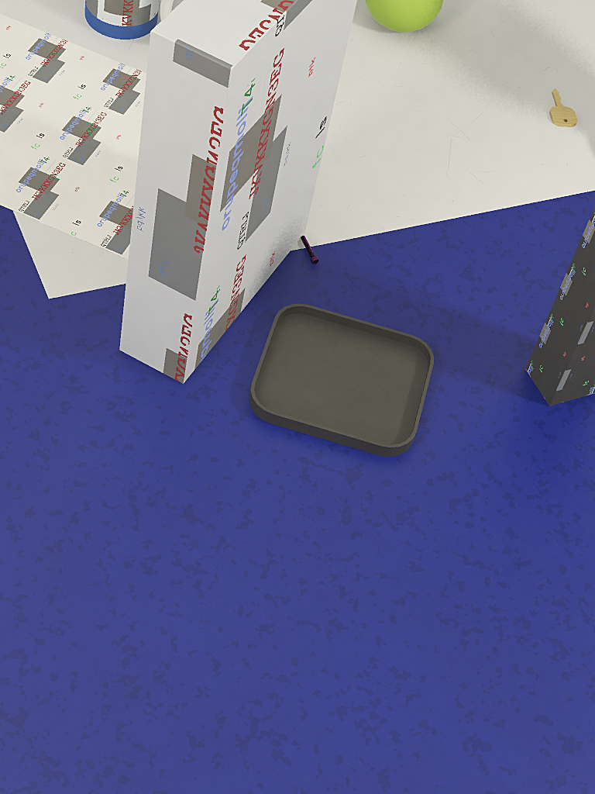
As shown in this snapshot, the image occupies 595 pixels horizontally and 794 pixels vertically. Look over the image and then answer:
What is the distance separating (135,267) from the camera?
107.6 cm

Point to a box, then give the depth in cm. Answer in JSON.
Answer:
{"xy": [225, 164], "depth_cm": 98.2}

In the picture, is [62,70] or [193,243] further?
[62,70]

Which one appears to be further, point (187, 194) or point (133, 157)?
point (133, 157)

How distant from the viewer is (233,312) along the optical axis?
1174 millimetres

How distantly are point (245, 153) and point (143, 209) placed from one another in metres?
0.08

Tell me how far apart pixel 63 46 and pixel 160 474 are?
1.543ft

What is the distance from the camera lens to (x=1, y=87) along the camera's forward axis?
4.305 feet

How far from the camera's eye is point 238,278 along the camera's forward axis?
1.14 meters

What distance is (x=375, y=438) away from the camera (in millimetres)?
1134

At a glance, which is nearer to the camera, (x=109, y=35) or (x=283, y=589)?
(x=283, y=589)

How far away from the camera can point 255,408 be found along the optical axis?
1131mm

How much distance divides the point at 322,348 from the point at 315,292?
0.200 ft

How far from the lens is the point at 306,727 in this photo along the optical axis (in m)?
0.98

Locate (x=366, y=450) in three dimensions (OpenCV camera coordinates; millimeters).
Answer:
(51, 39, 1127)

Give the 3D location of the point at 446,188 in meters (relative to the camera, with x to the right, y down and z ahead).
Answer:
(0.130, -0.182, 1.321)

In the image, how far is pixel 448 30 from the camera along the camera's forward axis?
1458mm

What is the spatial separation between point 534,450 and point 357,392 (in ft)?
0.46

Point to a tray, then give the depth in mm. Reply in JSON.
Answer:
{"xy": [342, 380], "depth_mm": 1164}
